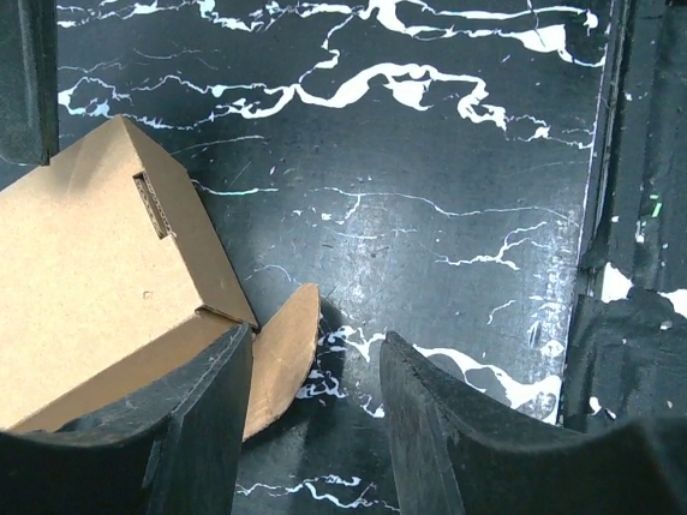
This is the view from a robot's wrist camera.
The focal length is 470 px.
What distance along the pointing axis separates the jaws from the cardboard at pixel (89, 279) in inches?
1.1 inches

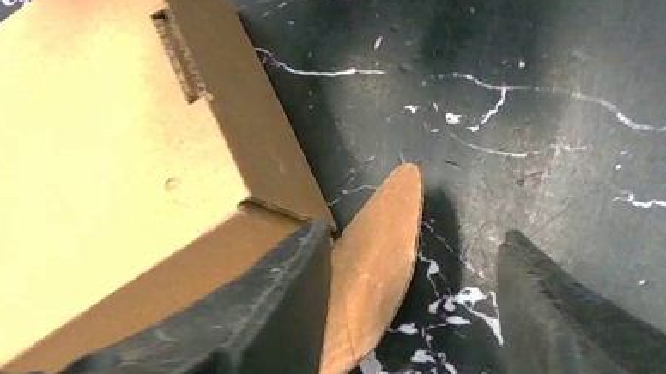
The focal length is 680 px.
What distance along the pointing axis separates the jaws from the box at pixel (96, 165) in inches?
1.0 inches

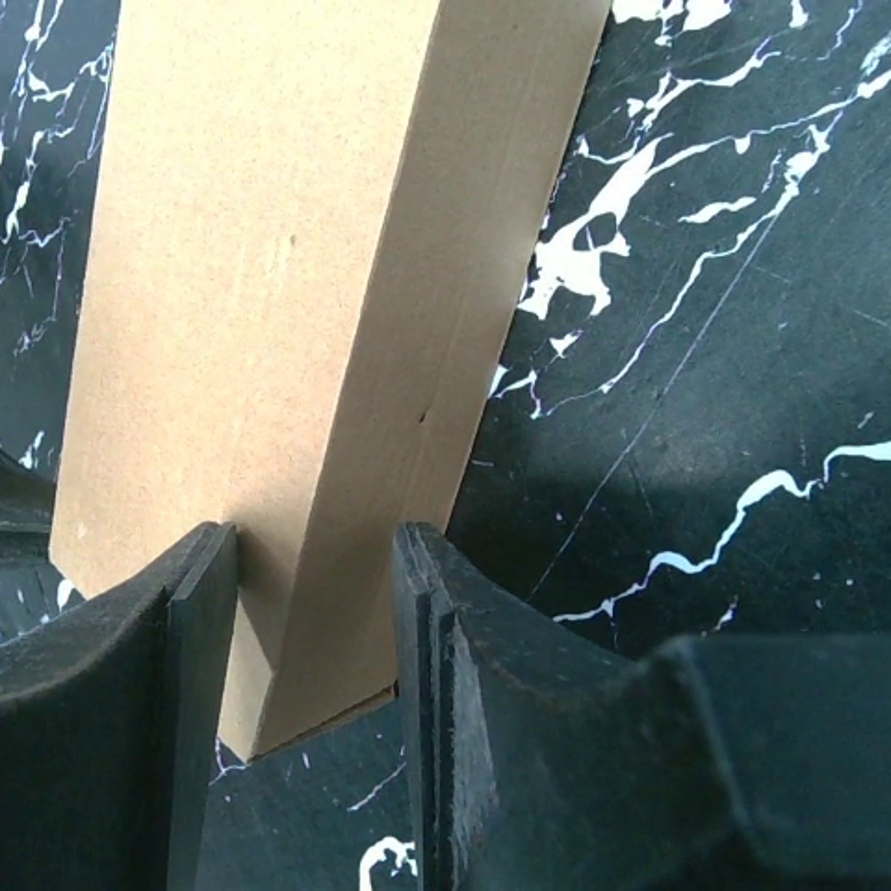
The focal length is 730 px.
What distance along the pointing axis separates the jaws from the cardboard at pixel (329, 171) in inches?
1.3 inches

